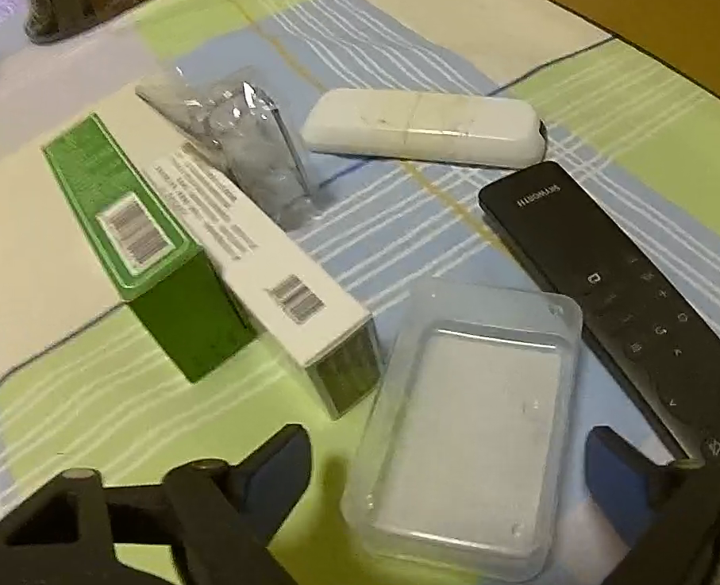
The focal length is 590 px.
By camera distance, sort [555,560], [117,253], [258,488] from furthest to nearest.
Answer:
[117,253] > [555,560] > [258,488]

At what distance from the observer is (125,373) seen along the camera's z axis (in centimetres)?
21.9

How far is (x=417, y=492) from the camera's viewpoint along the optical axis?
0.17 metres

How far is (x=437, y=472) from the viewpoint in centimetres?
17.8

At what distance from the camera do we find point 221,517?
84 mm

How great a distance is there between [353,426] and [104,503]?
11.5 cm

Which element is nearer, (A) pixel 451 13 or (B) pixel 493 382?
(B) pixel 493 382

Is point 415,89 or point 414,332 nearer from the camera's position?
point 414,332

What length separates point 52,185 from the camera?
0.982 feet

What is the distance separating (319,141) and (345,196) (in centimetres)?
3.5

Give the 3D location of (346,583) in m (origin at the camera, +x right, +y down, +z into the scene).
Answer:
(-0.006, 0.086, 0.162)

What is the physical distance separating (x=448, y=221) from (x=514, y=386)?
0.262 ft

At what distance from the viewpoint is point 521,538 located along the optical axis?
0.16 metres

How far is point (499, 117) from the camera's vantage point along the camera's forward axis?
0.25 m

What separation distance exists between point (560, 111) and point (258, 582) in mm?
266

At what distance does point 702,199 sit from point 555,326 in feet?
0.33

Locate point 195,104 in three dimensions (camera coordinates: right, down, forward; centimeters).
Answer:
(-6.6, -7.2, 21.8)

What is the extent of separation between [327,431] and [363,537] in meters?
0.04

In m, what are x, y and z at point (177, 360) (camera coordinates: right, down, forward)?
(-0.064, 0.023, 0.200)

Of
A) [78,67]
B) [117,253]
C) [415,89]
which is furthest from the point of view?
[78,67]

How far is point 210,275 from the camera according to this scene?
187 millimetres

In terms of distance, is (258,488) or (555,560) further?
(555,560)

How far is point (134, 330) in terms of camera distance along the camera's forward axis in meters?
0.23
